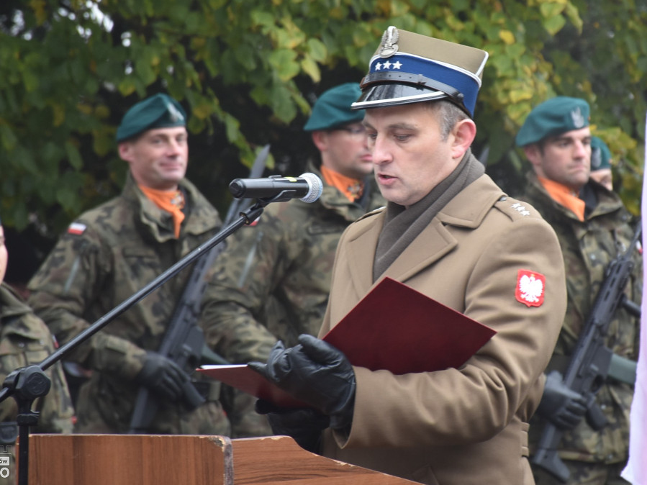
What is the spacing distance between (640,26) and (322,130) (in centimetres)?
622

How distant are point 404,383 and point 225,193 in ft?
34.7

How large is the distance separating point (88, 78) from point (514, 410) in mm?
8548

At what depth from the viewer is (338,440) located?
490 centimetres

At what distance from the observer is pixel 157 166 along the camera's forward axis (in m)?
11.7

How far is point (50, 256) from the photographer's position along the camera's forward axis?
36.2ft

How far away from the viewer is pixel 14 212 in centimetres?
1317

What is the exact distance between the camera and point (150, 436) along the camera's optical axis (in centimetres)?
426

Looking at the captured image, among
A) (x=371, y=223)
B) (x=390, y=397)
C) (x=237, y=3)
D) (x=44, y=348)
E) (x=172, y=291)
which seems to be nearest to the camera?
(x=390, y=397)

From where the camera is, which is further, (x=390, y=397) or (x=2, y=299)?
(x=2, y=299)

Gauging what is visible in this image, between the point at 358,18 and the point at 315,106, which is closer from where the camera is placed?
the point at 315,106

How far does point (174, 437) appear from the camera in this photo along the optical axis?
4.14 metres

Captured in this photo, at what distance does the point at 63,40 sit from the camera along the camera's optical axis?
42.4 ft

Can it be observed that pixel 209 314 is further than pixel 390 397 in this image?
Yes

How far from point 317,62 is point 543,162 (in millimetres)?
3047

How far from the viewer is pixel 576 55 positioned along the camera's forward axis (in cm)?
1709

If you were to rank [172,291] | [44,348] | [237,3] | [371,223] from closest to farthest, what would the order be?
1. [371,223]
2. [44,348]
3. [172,291]
4. [237,3]

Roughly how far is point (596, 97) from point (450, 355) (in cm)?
1219

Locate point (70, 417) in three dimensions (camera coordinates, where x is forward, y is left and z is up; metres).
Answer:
(9.41, 1.19, -0.83)

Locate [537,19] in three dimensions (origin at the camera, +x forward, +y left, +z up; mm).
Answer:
(15283, -1633, 1702)

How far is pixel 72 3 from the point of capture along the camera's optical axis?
538 inches

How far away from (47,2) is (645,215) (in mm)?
6725

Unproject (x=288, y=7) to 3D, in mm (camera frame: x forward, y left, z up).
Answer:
(13685, 241, 1609)
